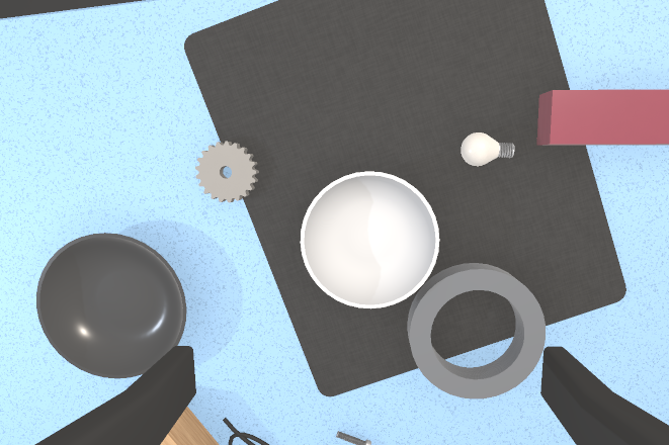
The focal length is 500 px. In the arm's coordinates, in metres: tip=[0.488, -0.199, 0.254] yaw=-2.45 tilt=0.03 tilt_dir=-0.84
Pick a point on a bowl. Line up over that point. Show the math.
Bowl: pixel (369, 240)
Where the gripper would land: (368, 235)
Gap right in the image ≈ 0.001 m
Gap up in the image ≈ -0.003 m
Image right, in the arm's axes = (cos(yaw), sin(yaw)) = (cos(-2.45), sin(-2.45)) = (-0.770, -0.638)
Image up, in the arm's axes = (-sin(yaw), cos(yaw)) = (0.638, -0.770)
Move = gap right × image right + gap up × image up = 0.001 × (-0.770, -0.638) + (-0.003) × (0.638, -0.770) = (-0.003, 0.002) m
Target = tip + move = (0.488, -0.199) + (-0.003, 0.002) = (0.485, -0.197) m
Distance to move = √((-0.003)² + 0.002²) = 0.004 m
Lined up to begin with (within 0.02 m)? 0.004 < 0.02, so yes
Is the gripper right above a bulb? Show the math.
Bulb: pixel (484, 149)
Where the gripper would land: (368, 235)
Gap right in the image ≈ 0.088 m
Gap up in the image ≈ 0.070 m
Image right, in the arm's axes = (cos(yaw), sin(yaw)) = (cos(-2.45), sin(-2.45)) = (-0.770, -0.638)
Image up, in the arm's axes = (-sin(yaw), cos(yaw)) = (0.638, -0.770)
Move = gap right × image right + gap up × image up = 0.088 × (-0.770, -0.638) + 0.070 × (0.638, -0.770) = (-0.023, -0.110) m
Target = tip + move = (0.488, -0.199) + (-0.023, -0.110) = (0.465, -0.309) m
Distance to move = √((-0.023)² + (-0.110)²) = 0.112 m
Lined up (within 0.02 m)? 0.112 ≥ 0.02, so no
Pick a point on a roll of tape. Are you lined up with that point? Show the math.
Roll of tape: pixel (496, 370)
Where the gripper would land: (368, 235)
Gap right in the image ≈ 0.107 m
Gap up in the image ≈ -0.112 m
Image right, in the arm's axes = (cos(yaw), sin(yaw)) = (cos(-2.45), sin(-2.45)) = (-0.770, -0.638)
Image up, in the arm's axes = (-sin(yaw), cos(yaw)) = (0.638, -0.770)
Move = gap right × image right + gap up × image up = 0.107 × (-0.770, -0.638) + (-0.112) × (0.638, -0.770) = (-0.154, 0.018) m
Target = tip + move = (0.488, -0.199) + (-0.154, 0.018) = (0.334, -0.181) m
Distance to move = √((-0.154)² + 0.018²) = 0.155 m
Lined up (within 0.02 m)? 0.155 ≥ 0.02, so no
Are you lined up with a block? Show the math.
Block: pixel (620, 117)
Where the gripper would land: (368, 235)
Gap right in the image ≈ 0.188 m
Gap up in the image ≈ 0.094 m
Image right, in the arm's axes = (cos(yaw), sin(yaw)) = (cos(-2.45), sin(-2.45)) = (-0.770, -0.638)
Image up, in the arm's axes = (-sin(yaw), cos(yaw)) = (0.638, -0.770)
Move = gap right × image right + gap up × image up = 0.188 × (-0.770, -0.638) + 0.094 × (0.638, -0.770) = (-0.085, -0.192) m
Target = tip + move = (0.488, -0.199) + (-0.085, -0.192) = (0.403, -0.391) m
Distance to move = √((-0.085)² + (-0.192)²) = 0.210 m
Lined up (within 0.02 m)? 0.210 ≥ 0.02, so no
